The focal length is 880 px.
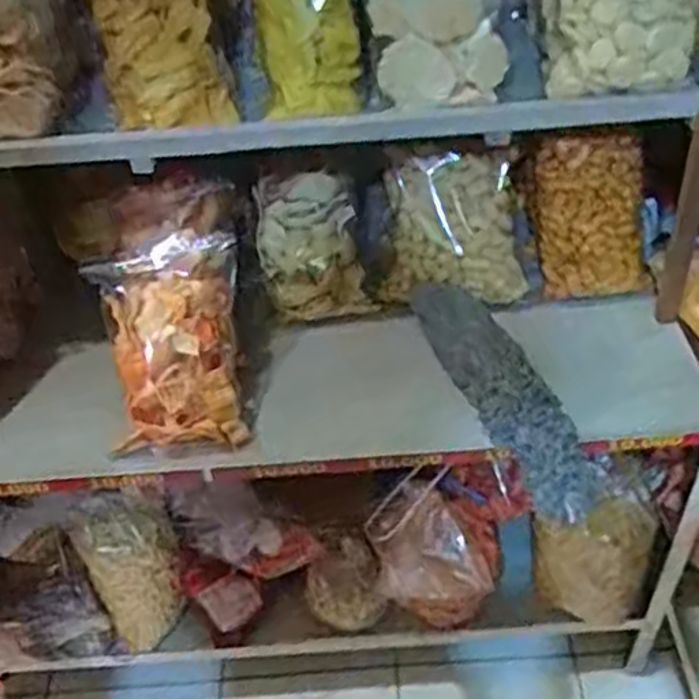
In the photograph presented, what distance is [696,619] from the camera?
1.31 metres

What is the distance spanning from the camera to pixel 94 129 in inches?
37.85

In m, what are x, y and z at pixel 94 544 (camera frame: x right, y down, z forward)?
(-0.369, 0.281, 1.295)

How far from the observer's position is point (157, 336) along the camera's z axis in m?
1.08

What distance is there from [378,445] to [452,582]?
27.1cm

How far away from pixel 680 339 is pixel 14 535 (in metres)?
0.96

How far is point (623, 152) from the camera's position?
1122mm

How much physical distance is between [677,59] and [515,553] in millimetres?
720

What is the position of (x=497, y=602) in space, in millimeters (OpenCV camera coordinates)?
(221, 377, 1321)

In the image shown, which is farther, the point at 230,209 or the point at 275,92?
the point at 230,209

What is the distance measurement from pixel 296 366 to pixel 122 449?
0.25m

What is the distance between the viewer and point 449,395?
1.09 metres

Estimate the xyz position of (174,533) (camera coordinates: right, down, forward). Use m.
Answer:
(-0.253, 0.265, 1.288)

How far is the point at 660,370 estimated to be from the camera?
1.14 meters

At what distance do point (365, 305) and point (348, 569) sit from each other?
0.44 metres

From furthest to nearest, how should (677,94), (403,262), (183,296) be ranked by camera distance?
(403,262) → (183,296) → (677,94)

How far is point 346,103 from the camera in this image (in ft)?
3.26

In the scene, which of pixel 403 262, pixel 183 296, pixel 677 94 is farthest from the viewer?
pixel 403 262

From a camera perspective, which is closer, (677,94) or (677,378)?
(677,94)

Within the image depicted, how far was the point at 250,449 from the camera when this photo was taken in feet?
3.54

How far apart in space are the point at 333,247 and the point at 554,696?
2.731 ft

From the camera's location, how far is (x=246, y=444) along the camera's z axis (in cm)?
108.0

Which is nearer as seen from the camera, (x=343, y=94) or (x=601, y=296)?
(x=343, y=94)
